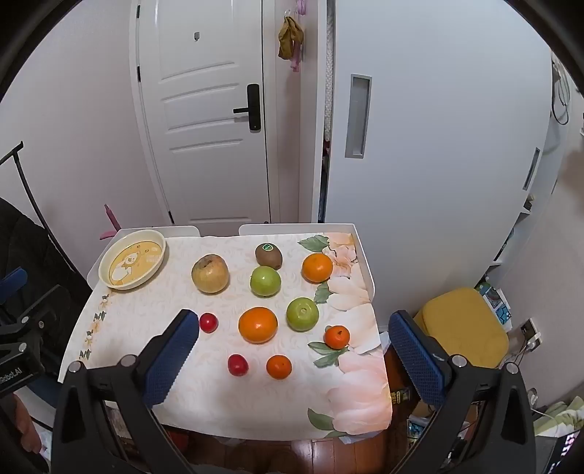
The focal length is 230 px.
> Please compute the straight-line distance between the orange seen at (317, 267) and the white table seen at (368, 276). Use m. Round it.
0.10 m
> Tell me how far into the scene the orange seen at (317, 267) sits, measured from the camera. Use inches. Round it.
16 in
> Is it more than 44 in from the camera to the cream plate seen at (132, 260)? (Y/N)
N
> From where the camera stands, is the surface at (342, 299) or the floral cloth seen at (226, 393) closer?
The floral cloth seen at (226, 393)
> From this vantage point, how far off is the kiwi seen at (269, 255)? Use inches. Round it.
17 in
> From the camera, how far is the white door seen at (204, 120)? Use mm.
1049 mm
